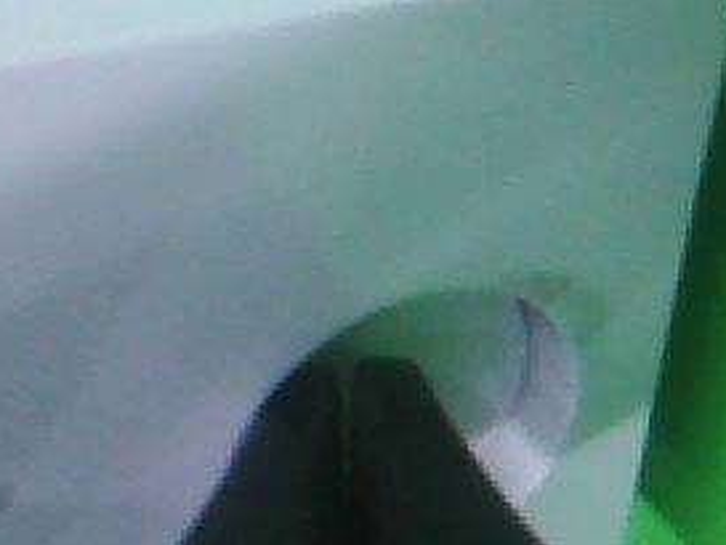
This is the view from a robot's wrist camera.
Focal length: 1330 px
Tell me how far into the scene the spot at (487, 283) sits, measured from the camera. Report lengths in centimetres. No need to be exact. Say it as you would aloud. -> Eleven centimetres
Estimate the camera's range to the spot at (607, 115). Report lengths in centimetres. No need to be exact. Say it as you would aloud. -> Eleven centimetres
Which is at less depth: the spot at (711, 357) or the spot at (89, 509)? -> The spot at (89, 509)
What distance separates the spot at (136, 27) from the camera? Report lengths in centimetres. No need to be exact. Say it as you would aloud. -> Nine centimetres
For this image, determine the depth of the spot at (147, 49). Report lengths in centimetres. No need to be exact. Say it as you would aloud. -> Nine centimetres
the depth at the spot at (59, 291)? Report lengths in centimetres. No need to be exact. Say it as you would aloud. -> Nine centimetres
